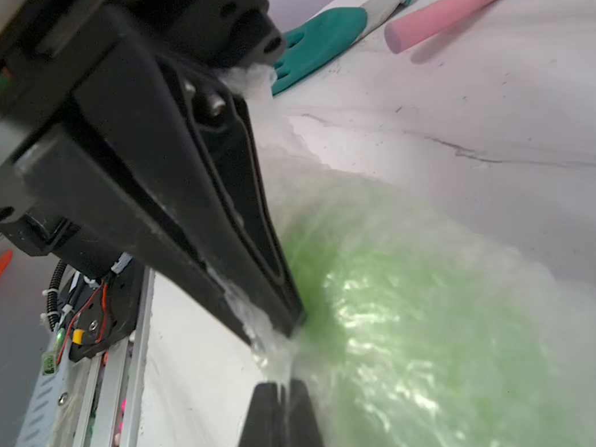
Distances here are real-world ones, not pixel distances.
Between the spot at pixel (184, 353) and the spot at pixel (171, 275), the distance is 20.1 centimetres.
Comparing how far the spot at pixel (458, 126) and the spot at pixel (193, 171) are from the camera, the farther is the spot at pixel (458, 126).
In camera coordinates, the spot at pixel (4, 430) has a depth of 34.3 centimetres.
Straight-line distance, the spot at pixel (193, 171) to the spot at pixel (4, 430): 38.9 centimetres.
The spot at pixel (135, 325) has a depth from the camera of 33.5 centimetres.
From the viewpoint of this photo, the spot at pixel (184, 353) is 28.5 centimetres away.
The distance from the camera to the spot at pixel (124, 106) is 8.7 centimetres.
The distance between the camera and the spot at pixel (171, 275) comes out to 10.4 centimetres.
